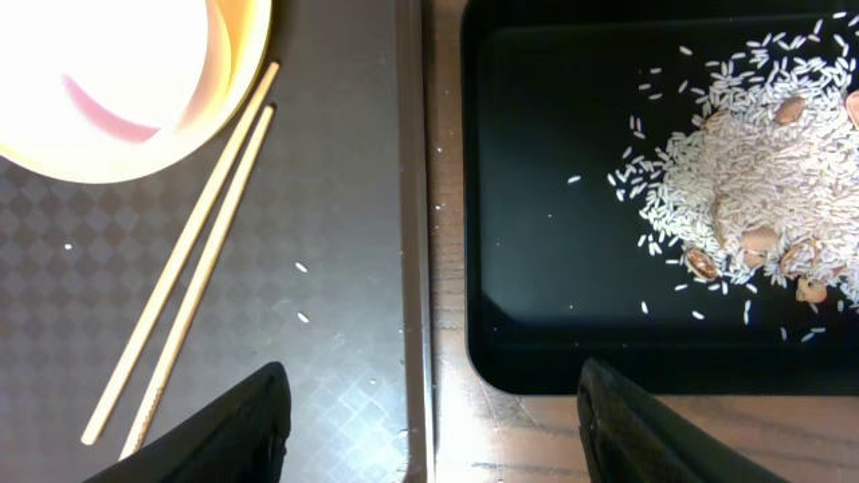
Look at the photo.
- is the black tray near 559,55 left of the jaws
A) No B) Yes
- A) No
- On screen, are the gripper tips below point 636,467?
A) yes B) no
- B) no
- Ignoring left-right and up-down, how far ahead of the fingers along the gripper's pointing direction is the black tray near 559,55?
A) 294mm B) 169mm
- B) 169mm
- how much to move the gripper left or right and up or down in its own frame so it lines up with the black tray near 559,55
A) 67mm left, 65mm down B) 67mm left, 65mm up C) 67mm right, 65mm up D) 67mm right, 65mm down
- C) 67mm right, 65mm up
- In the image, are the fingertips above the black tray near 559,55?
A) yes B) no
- B) no
